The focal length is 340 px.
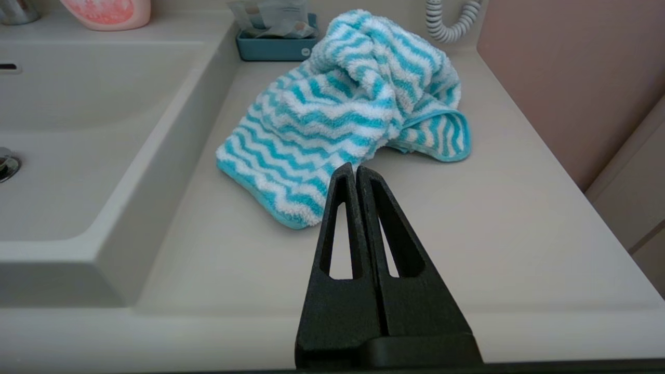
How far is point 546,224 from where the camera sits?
0.284 meters

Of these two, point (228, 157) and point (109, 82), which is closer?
point (228, 157)

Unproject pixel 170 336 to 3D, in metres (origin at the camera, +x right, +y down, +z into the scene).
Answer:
(-0.103, 0.092, 0.210)

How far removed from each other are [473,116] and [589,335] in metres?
0.247

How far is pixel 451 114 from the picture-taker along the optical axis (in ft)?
1.135

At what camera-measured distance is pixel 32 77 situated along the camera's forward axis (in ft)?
1.393

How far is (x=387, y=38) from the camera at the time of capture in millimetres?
286

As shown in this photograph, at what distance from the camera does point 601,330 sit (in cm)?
22.0

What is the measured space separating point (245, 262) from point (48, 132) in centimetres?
40.3

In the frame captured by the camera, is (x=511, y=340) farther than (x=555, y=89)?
No

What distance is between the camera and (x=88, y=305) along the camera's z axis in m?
0.222

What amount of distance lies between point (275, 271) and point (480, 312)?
0.149 metres

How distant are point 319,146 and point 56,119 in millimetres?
400

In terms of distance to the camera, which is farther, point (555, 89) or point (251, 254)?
point (555, 89)

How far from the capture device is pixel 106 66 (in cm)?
41.2

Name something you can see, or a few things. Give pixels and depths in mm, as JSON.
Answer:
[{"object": "blue tray", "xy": [273, 46], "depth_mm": 449}, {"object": "beige counter", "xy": [493, 233], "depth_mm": 278}, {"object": "sink basin", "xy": [68, 156], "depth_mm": 417}]

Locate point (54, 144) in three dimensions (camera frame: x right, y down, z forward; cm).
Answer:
(-36.9, -6.0, 43.9)

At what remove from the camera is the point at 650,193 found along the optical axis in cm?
55.6
